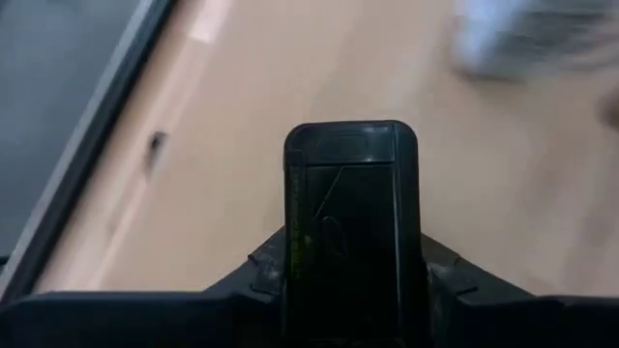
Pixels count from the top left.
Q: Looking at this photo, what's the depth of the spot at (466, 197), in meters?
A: Roughly 0.306 meters.
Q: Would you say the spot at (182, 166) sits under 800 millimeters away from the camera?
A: Yes.
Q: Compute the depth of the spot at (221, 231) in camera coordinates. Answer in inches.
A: Roughly 12.9 inches.
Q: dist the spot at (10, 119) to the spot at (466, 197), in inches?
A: Roughly 68.0 inches.
